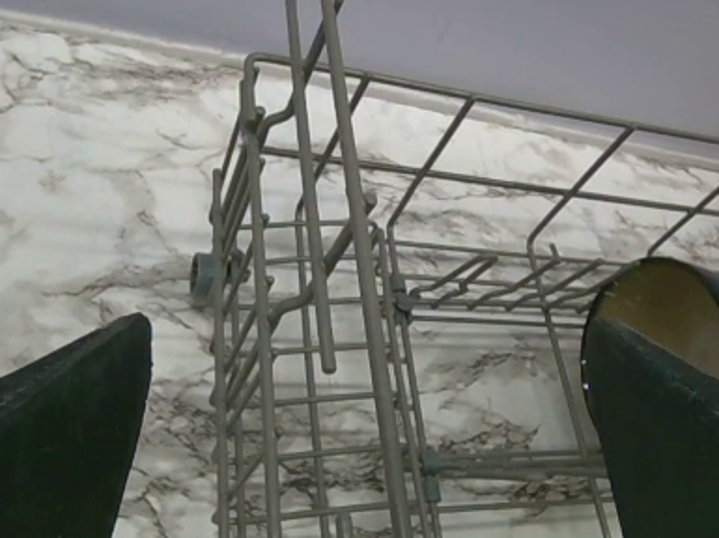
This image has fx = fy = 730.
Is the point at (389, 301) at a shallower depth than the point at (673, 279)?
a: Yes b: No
b
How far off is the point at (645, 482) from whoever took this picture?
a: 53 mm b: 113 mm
b
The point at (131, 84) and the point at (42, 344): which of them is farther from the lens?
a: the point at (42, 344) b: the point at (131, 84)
b
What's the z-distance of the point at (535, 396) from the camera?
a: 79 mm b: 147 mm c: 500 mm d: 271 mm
c
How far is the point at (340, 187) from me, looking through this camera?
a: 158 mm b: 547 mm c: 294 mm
b
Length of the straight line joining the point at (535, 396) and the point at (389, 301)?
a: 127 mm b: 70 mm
a
